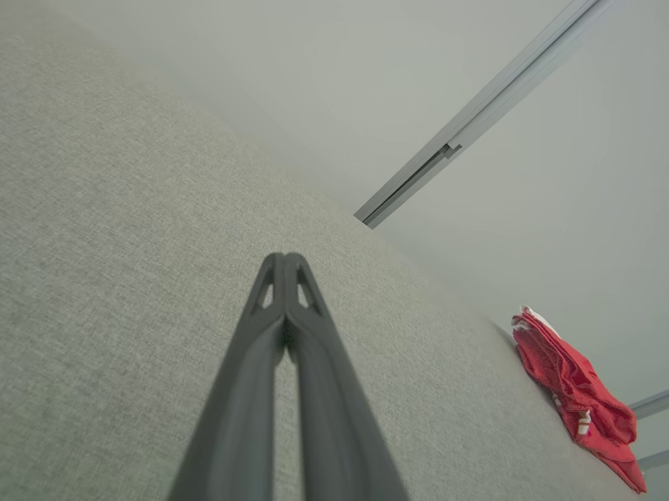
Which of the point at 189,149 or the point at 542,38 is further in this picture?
the point at 542,38

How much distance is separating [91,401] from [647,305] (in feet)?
3.893

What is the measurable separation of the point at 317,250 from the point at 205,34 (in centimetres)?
54.4

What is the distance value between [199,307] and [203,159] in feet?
0.546

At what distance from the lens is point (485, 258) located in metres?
0.876

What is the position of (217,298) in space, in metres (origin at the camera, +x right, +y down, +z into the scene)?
(-0.074, 0.030, 0.208)

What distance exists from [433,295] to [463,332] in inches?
2.21

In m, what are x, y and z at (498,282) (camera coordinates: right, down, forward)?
(0.410, 0.079, 0.912)

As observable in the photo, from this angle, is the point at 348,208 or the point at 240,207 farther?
the point at 348,208

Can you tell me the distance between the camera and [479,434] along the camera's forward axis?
0.311 metres

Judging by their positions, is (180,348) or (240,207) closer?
(180,348)

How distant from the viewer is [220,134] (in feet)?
1.224

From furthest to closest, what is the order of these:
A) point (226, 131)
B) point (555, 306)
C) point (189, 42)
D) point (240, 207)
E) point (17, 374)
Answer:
point (555, 306) > point (189, 42) > point (226, 131) > point (240, 207) > point (17, 374)

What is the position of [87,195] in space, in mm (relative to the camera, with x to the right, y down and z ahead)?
(-151, -34, 190)

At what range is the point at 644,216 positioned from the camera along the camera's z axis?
0.789 metres

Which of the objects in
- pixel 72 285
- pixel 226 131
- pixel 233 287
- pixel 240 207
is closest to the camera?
pixel 72 285

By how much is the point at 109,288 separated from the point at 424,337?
29.0cm

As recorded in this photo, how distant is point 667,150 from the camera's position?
0.709 metres

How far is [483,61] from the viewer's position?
0.628m

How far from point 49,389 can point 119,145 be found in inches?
7.28

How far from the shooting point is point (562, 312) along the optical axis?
0.953 meters

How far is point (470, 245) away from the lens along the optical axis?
0.859 metres

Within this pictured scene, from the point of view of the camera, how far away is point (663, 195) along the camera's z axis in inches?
30.00
